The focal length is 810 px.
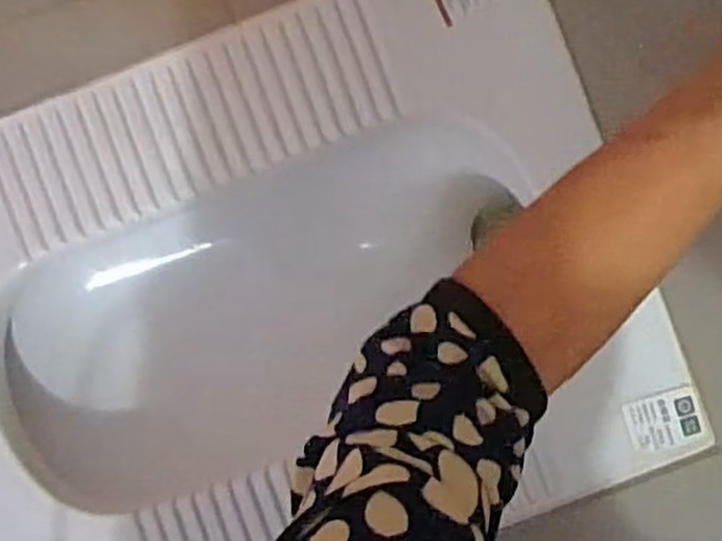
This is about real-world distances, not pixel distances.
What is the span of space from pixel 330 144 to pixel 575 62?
0.679ft

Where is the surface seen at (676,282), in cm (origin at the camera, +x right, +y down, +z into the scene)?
(24.6, 0.9, 61.2)

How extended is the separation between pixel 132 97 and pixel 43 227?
125 mm

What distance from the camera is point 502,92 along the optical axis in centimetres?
67.4

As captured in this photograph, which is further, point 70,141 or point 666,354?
point 70,141

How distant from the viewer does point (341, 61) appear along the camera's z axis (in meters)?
0.67

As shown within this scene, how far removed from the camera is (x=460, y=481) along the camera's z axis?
25.6 centimetres

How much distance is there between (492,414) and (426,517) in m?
0.05

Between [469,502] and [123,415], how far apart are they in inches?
22.66

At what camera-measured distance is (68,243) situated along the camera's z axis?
0.69 meters

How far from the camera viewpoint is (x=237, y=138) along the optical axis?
0.67 m

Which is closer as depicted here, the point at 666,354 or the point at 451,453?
the point at 451,453

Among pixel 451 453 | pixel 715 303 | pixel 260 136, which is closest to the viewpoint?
pixel 451 453

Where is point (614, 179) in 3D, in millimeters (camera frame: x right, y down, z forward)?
(92, -33, 289)

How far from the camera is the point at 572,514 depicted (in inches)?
23.67

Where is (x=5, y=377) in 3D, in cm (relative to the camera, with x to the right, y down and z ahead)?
(-28.7, 9.0, 69.6)

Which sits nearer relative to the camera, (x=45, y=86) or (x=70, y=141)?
(x=70, y=141)

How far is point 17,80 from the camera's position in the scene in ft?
2.50

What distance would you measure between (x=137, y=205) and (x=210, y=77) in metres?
0.12

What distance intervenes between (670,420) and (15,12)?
2.102ft

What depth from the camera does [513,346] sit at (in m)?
0.29

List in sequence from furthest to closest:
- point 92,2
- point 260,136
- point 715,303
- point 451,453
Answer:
point 92,2
point 260,136
point 715,303
point 451,453

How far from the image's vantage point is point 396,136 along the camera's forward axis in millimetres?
681
